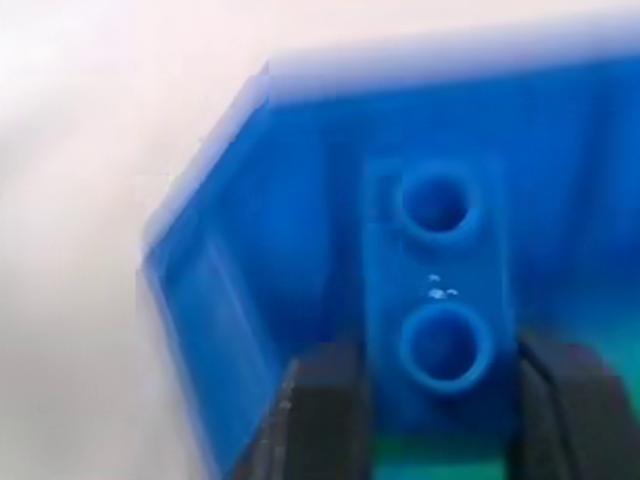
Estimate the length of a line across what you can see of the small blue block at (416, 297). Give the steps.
True span: about 1.6 cm
Endpoints: (366, 299), (509, 296)
Span in the image = sqrt((509 - 366)^2 + (299 - 296)^2) = 143 px
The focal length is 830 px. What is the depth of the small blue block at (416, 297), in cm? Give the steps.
Distance = focal length * true span / span in the image = 830 * 1.6 / 143 = 9.3 cm
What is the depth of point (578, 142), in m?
0.27
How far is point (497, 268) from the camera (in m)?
0.09
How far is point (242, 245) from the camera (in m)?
0.23
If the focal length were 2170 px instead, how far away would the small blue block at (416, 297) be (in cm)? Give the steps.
Distance = focal length * true span / span in the image = 2170 * 1.6 / 143 = 24.3 cm
